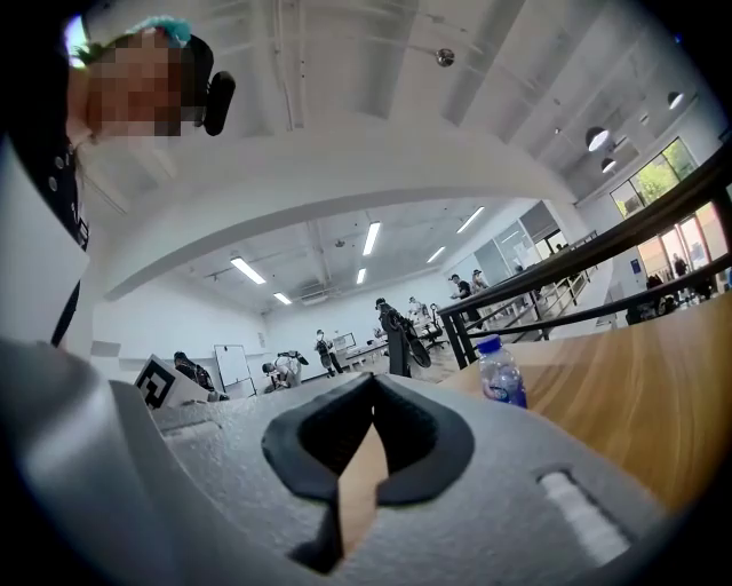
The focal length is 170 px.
### Which is closer: point (495,248), point (394,193)?
Point (394,193).

### ok so point (240,386) and point (333,287), which one is further away from the camera in this shot
Point (333,287).

### i need the depth for point (464,251)
Use m. A rough figure will do.
Roughly 5.3 meters.

### Quick one: point (475,152) nearer the lens than point (230,235)?
No.

### Estimate, in the real 3D scene, the distance from point (333,287) to point (240,386). Use m. A rough figure will do.
Roughly 3.8 meters.

### How far apart, point to point, are point (464,251) and point (495,248) in m? A rough figure will do.
Roughly 1.0 meters.

